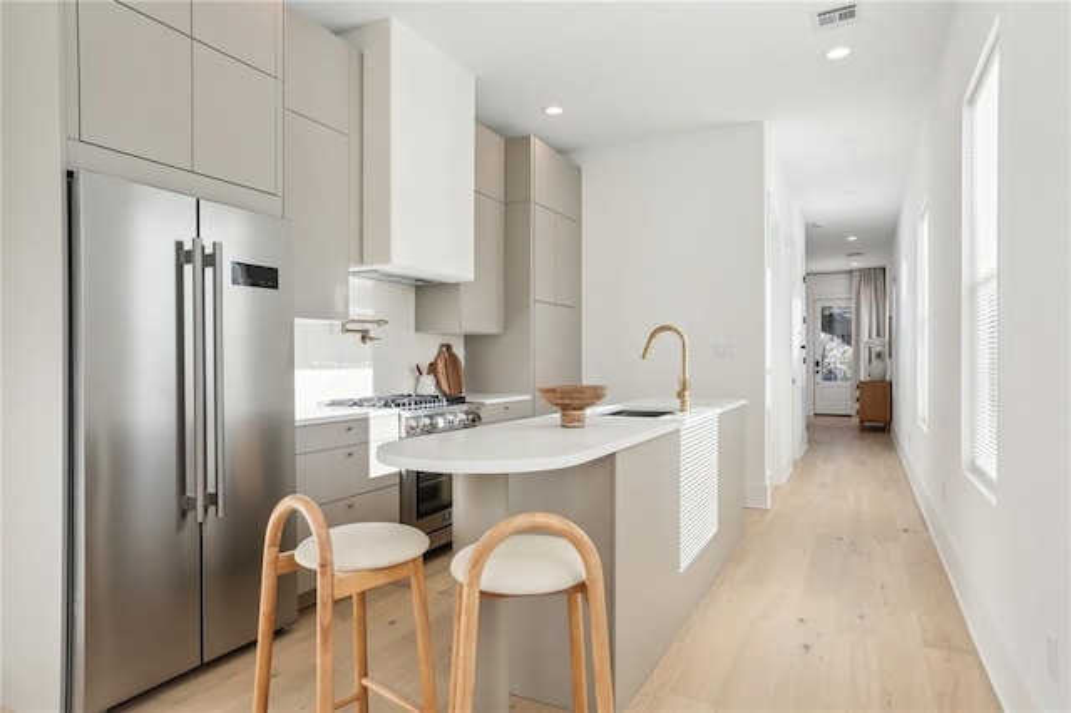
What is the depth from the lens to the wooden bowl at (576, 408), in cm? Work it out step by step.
Opposite edges: (539, 393), (606, 390)
Physical span parallel to the image plane ≈ 23.1 cm
Apparent span = √((606 - 539)² + (393 - 390)²) = 67 px
Focal length ≈ 670 px
Depth = focal length × physical span / apparent span = 670 × 23.1 / 67 = 231.0 cm
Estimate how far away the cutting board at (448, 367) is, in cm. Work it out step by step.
Opposite edges: (446, 343), (451, 397)
Physical span parallel to the image plane ≈ 37.6 cm
Apparent span = √((451 - 446)² + (397 - 343)²) = 54 px
Depth = focal length × physical span / apparent span = 670 × 37.6 / 54 = 466.5 cm
